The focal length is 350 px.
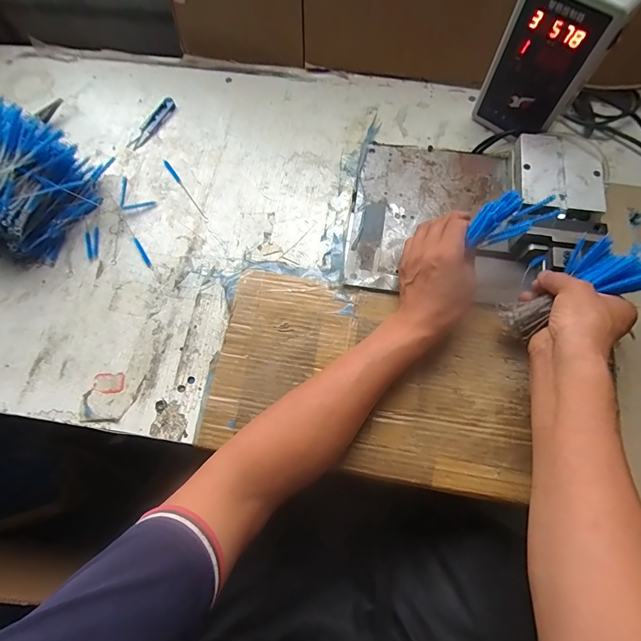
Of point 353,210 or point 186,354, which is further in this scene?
point 353,210

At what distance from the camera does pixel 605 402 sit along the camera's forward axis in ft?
0.910

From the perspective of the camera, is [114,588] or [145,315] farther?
[145,315]

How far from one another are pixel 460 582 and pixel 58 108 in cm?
88.6

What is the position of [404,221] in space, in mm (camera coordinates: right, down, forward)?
(112, -132, 464)

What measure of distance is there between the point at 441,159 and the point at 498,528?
487mm

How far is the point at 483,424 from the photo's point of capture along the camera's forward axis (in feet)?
1.262

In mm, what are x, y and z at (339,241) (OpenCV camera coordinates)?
(26, -107, 468)

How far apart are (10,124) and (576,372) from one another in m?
0.672

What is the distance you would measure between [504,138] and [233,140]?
400 mm

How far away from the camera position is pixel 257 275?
45.0 centimetres

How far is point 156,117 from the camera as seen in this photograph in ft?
1.821

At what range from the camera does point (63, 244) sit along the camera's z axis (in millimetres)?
476

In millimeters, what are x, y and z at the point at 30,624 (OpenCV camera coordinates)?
(-163, 171, 196)

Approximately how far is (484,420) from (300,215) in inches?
13.72

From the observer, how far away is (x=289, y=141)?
0.534 metres

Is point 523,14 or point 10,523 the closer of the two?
point 523,14

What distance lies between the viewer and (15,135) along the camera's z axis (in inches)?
16.58

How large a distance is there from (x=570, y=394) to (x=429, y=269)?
166 mm

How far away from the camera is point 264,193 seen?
0.500 m

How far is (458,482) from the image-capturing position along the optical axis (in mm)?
368

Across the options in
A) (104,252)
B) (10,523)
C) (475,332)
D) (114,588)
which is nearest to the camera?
(114,588)

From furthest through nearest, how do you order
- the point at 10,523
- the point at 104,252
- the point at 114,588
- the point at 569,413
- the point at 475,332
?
the point at 10,523 → the point at 104,252 → the point at 475,332 → the point at 569,413 → the point at 114,588
